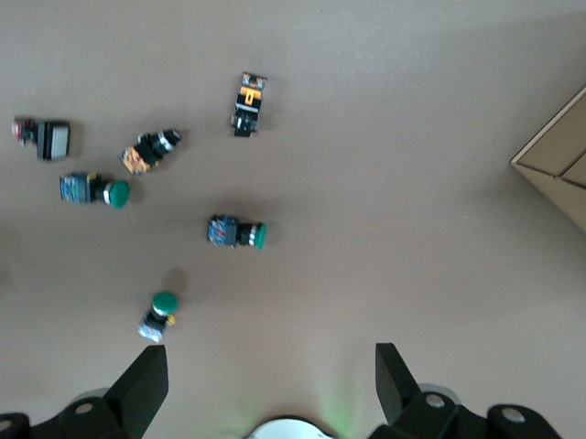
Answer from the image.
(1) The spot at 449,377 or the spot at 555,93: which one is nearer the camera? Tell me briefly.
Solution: The spot at 555,93 is closer to the camera.
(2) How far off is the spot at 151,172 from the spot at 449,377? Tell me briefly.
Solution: approx 59.7 cm
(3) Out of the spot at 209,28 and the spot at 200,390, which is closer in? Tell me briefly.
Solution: The spot at 209,28 is the nearer one.
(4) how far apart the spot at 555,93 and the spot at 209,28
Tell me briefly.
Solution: Close to 43.8 cm.
